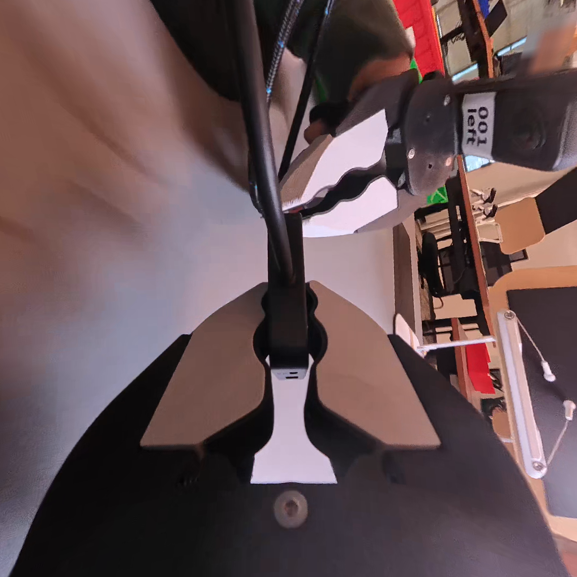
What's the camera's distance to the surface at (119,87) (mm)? It's roughly 163 millimeters from the lens.
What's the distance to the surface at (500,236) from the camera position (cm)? It's about 194.9 centimeters away.
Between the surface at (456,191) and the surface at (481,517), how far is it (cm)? Best guess: 244.0 centimeters.
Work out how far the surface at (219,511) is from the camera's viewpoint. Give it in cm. Roughly 4.7 centimeters from the viewpoint.
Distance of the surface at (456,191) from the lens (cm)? 208.1 centimeters or so.
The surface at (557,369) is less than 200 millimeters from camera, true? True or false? False.
